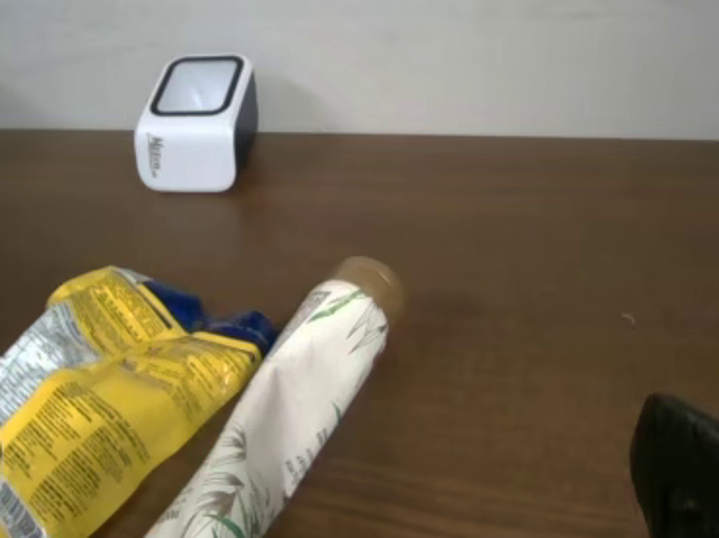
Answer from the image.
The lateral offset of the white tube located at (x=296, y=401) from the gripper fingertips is 0.5 centimetres to the left.
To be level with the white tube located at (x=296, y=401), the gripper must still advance 14.2 centimetres.
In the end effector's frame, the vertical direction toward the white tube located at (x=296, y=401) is down.
